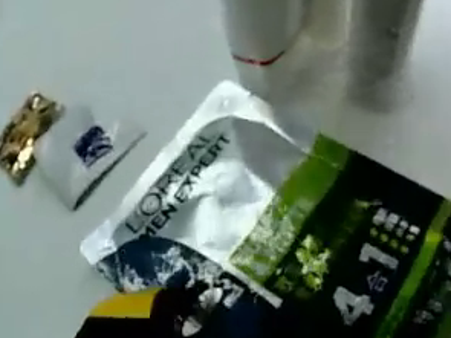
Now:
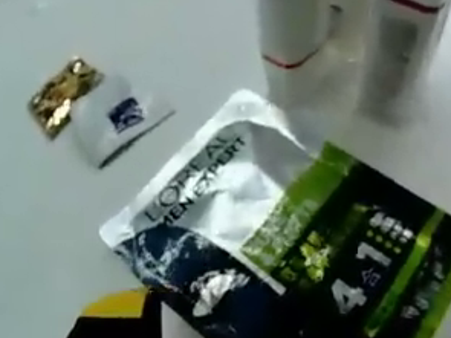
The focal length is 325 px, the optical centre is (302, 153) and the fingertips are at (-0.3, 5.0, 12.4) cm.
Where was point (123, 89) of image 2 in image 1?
[86, 119]
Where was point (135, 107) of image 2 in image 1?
[102, 136]
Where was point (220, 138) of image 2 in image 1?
[203, 137]
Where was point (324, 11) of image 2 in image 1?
out of view
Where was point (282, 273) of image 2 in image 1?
[277, 283]
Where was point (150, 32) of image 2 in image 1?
[108, 54]
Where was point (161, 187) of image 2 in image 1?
[142, 194]
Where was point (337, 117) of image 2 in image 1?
[319, 110]
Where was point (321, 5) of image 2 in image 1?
out of view
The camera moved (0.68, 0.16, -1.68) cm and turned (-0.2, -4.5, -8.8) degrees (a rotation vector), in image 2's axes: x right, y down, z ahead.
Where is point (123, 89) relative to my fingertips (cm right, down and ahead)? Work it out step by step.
Same point in image 1: (86, 119)
Lens distortion: too large to triangulate
Depth by eye ≈ 19.7 cm
Right of the camera ≈ -12.4 cm
Down from the camera ≈ -4.5 cm
Offset = (right, down, depth) - fingertips = (-12.4, -4.5, 19.7) - (-0.3, 5.0, 12.4) = (-12.1, -9.5, 7.3) cm
Would the fingertips close on that exact spot? no
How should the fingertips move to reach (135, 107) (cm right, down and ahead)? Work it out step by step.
Same point in image 1: (102, 136)
Lens distortion: too large to triangulate
Depth by eye ≈ 18.9 cm
Right of the camera ≈ -10.9 cm
Down from the camera ≈ -3.0 cm
Offset = (right, down, depth) - fingertips = (-10.9, -3.0, 18.9) - (-0.3, 5.0, 12.4) = (-10.6, -8.0, 6.5) cm
Would the fingertips close on that exact spot? no
